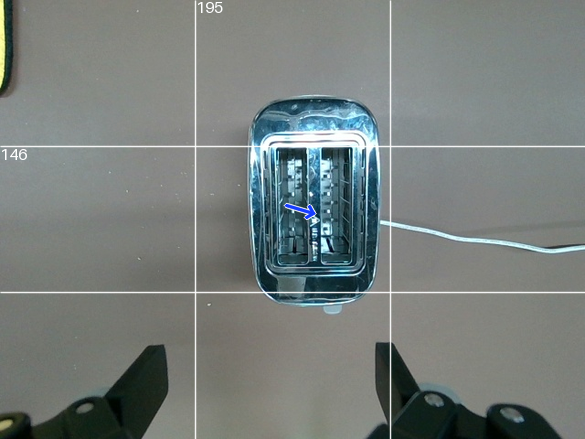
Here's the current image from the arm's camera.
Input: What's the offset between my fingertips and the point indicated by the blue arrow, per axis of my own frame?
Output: Right by 3.5 centimeters, up by 3.9 centimeters, forward by 25.6 centimeters.
